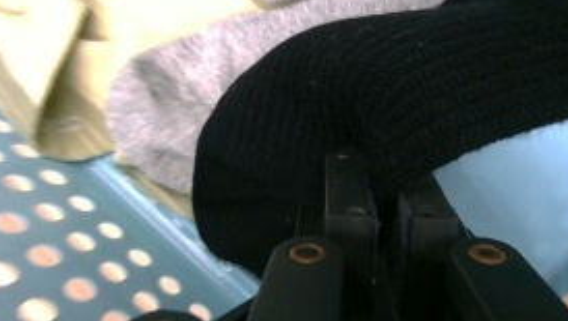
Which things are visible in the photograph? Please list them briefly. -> Black ribbed fabric, grey fabric, tan fabric, a perforated blue container, a black gripper
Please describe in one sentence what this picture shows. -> A black gripper is positioned at a piece of black ribbed fabric, with grey and tan fabric items beside it in a blue container with round holes.
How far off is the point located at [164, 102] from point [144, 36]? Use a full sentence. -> The segment joining point [144, 36] and the point located at [164, 102] has a length of 0.038 m.
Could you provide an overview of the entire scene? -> The photograph is a close view of several fabric items in a blue container whose side is perforated with round holes. A black ribbed piece of fabric lies at the gripper, while mottled grey and tan fabrics appear behind it. The black jaws of the gripper enter from the bottom of the view, and the image is somewhat blurred.
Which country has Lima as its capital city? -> Lima is the capital city of Peru.
